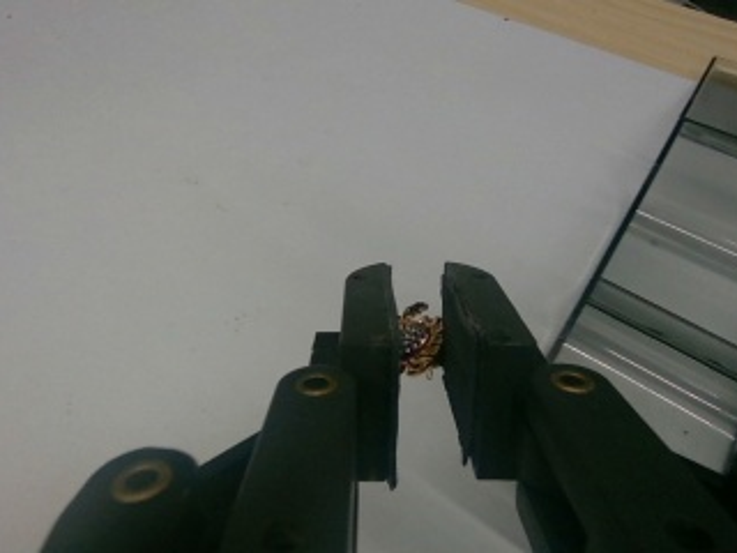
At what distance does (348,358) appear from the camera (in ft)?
0.252

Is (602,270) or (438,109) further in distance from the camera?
(438,109)

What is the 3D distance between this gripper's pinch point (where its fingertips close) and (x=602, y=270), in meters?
0.092

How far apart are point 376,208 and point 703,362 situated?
132 mm

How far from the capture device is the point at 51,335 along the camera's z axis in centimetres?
19.1

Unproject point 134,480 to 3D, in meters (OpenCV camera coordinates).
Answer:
(-0.027, 0.024, 0.058)

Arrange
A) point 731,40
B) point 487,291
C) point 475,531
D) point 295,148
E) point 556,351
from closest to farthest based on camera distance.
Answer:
point 487,291 < point 475,531 < point 556,351 < point 295,148 < point 731,40

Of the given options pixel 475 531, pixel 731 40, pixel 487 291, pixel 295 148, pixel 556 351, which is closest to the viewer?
pixel 487 291

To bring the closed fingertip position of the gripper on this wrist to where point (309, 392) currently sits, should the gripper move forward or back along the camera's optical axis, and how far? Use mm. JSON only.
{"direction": "back", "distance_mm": 43}

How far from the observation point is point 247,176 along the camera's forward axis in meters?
0.229

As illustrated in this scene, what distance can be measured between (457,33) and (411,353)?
0.780ft

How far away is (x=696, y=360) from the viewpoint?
16.6 cm

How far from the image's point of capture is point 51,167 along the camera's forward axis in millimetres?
241

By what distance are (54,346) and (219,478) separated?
6.29 inches

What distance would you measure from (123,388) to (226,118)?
0.140 meters

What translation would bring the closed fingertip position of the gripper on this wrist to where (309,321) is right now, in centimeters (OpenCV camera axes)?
(-3.2, 1.0, 7.5)

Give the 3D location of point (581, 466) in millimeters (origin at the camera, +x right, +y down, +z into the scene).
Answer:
(24, 21, 56)

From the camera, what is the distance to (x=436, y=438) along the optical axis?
16.1cm

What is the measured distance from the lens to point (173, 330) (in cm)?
18.9

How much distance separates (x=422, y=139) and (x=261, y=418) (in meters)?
0.143

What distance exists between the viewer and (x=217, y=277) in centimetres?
20.0

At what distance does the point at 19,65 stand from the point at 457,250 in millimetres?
276

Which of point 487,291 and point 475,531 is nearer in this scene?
point 487,291

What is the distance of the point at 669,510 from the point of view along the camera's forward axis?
1.95 inches

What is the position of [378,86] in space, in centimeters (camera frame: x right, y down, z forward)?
(0.5, -9.8, 25.6)

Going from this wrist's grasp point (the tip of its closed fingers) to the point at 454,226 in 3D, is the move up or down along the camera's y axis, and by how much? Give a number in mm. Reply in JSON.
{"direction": "up", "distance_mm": 27}

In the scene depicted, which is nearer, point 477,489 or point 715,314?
point 477,489
